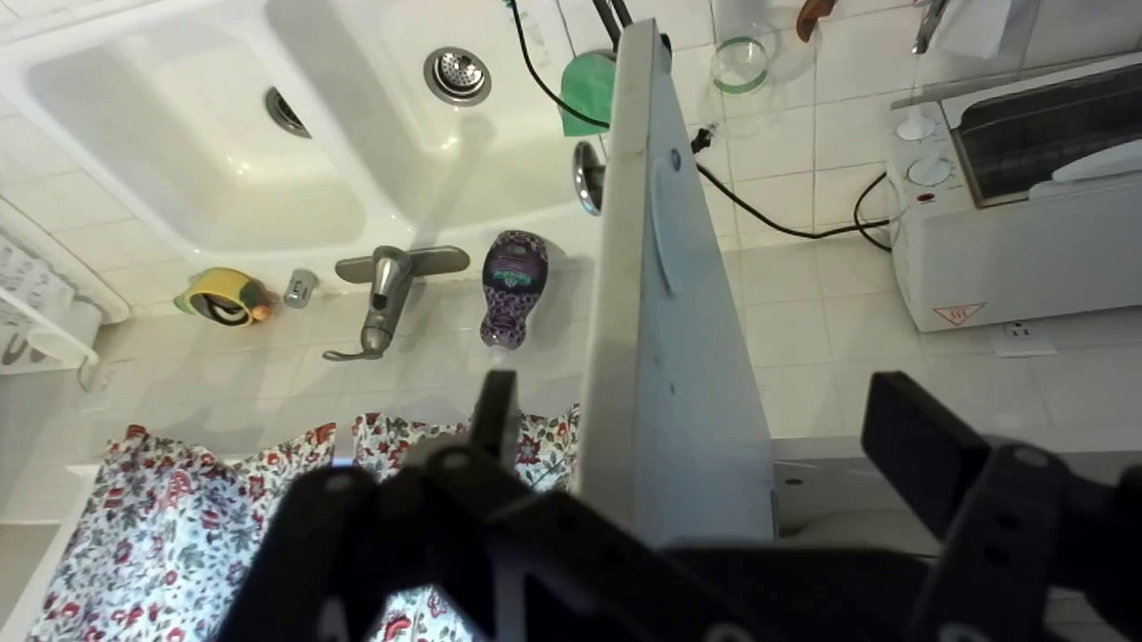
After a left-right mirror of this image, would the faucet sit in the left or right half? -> right
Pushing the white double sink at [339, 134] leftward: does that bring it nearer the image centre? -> no
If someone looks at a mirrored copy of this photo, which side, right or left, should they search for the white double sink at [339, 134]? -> right
